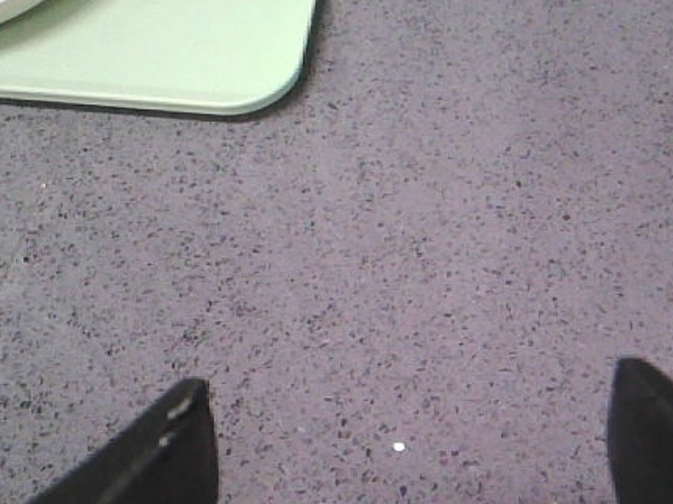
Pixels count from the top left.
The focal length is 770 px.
(1) How does the arm need to move the fingertips, in the gripper frame, to reach the green tray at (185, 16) (meters)?
Solution: 0.12 left; 0.03 up; 0.32 forward
